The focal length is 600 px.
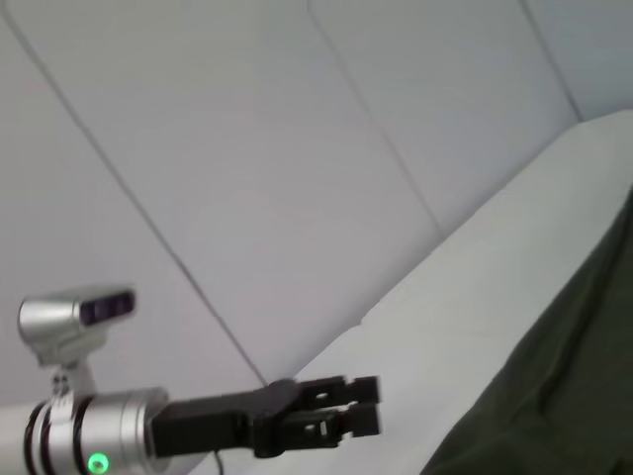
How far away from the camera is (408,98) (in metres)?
1.01

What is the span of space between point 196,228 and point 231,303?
0.387 feet

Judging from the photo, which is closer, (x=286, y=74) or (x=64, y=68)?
(x=64, y=68)

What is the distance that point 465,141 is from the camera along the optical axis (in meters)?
1.06

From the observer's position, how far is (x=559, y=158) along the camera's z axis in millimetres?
1018

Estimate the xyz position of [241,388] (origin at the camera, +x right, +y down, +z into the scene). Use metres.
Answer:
(-0.114, 0.210, 0.853)

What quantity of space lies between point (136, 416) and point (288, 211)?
1.705ft

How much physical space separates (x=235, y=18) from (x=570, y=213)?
1.753 ft

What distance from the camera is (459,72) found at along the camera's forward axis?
105.4 cm

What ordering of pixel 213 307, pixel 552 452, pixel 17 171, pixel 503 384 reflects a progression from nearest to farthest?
1. pixel 552 452
2. pixel 503 384
3. pixel 17 171
4. pixel 213 307

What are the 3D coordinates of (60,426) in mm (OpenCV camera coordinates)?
(-178, 127, 413)

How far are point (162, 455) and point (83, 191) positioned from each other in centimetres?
45.2

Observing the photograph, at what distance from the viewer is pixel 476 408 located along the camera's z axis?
0.51 m

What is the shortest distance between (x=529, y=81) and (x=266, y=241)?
60.8 centimetres

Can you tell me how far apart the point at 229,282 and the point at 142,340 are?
140 mm

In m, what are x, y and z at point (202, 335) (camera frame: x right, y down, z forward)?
(-0.166, 0.132, 0.831)

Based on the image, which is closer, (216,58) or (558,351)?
(558,351)

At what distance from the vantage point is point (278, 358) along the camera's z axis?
0.88 m

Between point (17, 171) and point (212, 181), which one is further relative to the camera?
point (212, 181)

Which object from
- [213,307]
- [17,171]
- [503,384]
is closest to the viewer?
[503,384]

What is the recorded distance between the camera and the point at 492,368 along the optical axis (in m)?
0.57

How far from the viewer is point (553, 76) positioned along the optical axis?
3.766 feet

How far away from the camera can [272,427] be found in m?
0.40
